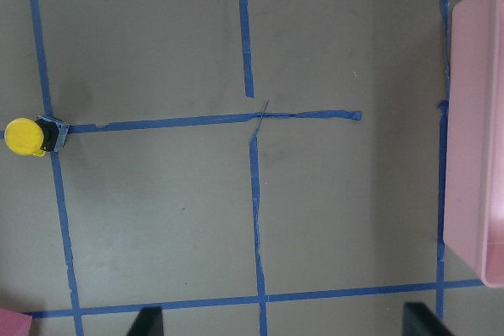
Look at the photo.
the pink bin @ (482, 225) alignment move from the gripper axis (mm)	224 to the right, 23 down
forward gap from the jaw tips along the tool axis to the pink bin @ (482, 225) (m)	0.246
